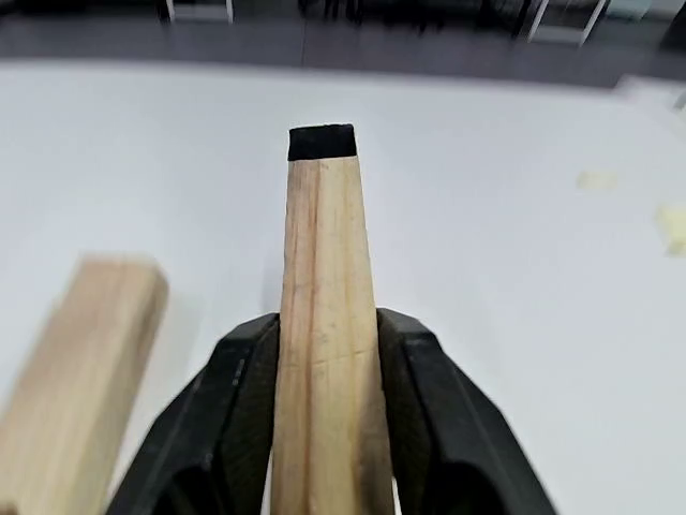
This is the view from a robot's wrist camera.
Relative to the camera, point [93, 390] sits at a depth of 127 mm.
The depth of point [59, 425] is 119 mm.
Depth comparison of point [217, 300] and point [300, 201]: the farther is point [217, 300].
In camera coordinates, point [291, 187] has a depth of 120 mm.
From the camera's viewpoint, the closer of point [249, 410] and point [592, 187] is point [249, 410].
